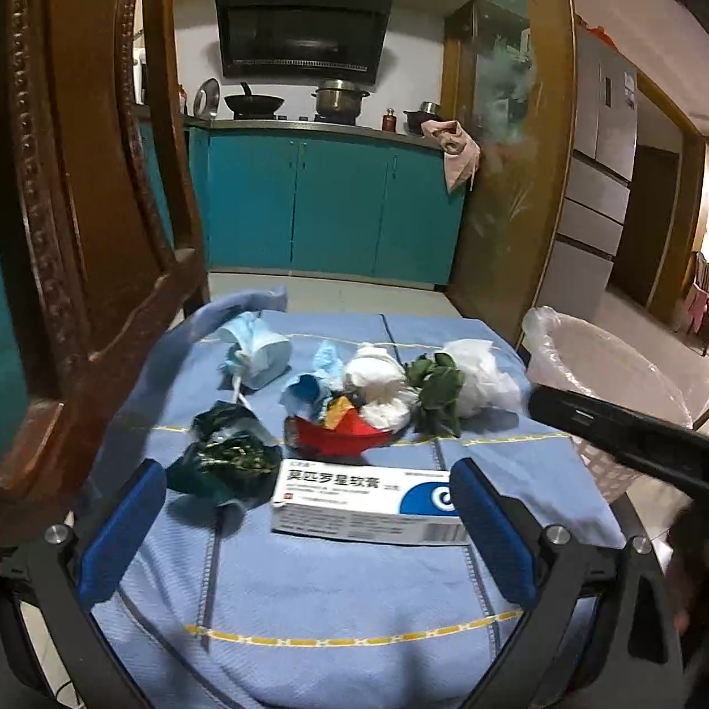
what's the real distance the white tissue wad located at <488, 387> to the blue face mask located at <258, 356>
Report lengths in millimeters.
roughly 201 mm

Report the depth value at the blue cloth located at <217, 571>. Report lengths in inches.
Approximately 7.0 in.

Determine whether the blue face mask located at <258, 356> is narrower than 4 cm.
no

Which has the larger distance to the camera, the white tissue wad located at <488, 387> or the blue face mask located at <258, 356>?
My answer is the blue face mask.

